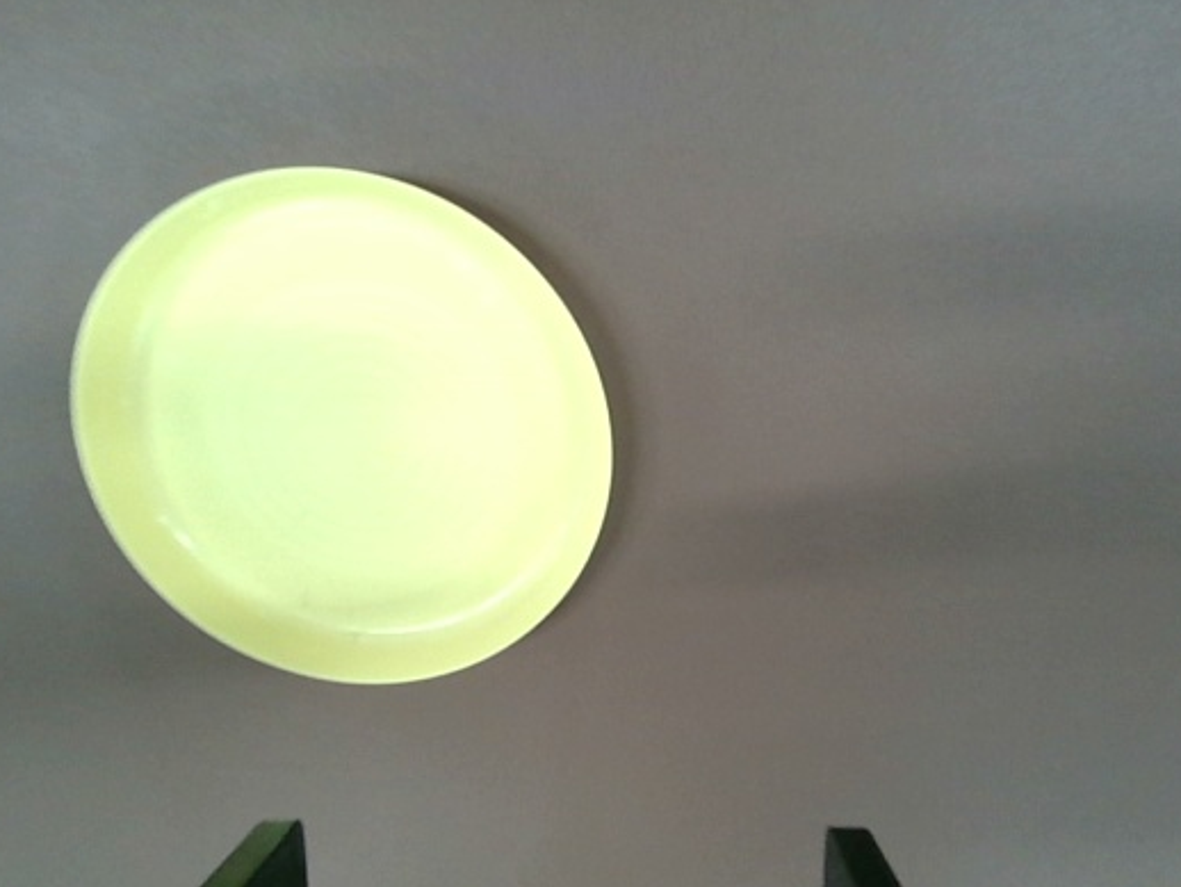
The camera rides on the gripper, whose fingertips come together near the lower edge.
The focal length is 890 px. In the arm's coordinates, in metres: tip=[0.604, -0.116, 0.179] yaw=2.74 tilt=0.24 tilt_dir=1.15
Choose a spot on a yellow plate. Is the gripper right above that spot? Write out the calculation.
Yellow plate: pixel (340, 404)
Where the gripper would land: (599, 532)
Error right in the picture ~ -0.091 m
Error up in the picture ~ 0.047 m
Picture right, in the arm's axes = (cos(yaw), sin(yaw)) = (cos(2.74), sin(2.74)) = (-0.920, 0.391)
Picture up, in the arm's axes = (-sin(yaw), cos(yaw)) = (-0.391, -0.920)
Move = error right * picture right + error up * picture up = -0.091 * (-0.920, 0.391) + 0.047 * (-0.391, -0.920) = (0.065, -0.079) m
Target = tip + move = (0.604, -0.116) + (0.065, -0.079) = (0.669, -0.195) m
Distance to move = sqrt(0.065**2 + (-0.079)**2) = 0.102 m
Lined up (within 0.02 m)? 0.102 >= 0.02, so no
